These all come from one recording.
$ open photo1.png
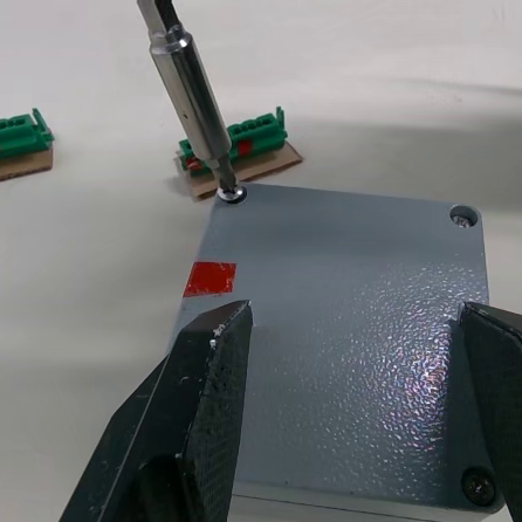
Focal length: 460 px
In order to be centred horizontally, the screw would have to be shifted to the left.
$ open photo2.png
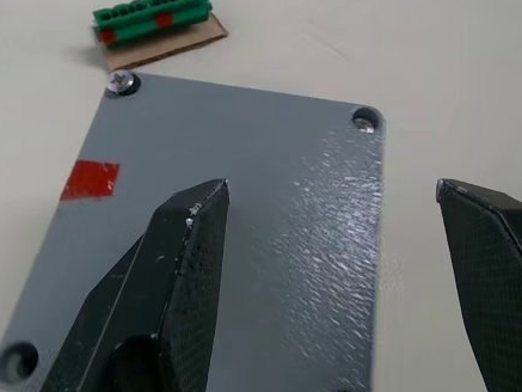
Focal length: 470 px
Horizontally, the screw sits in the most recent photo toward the left.
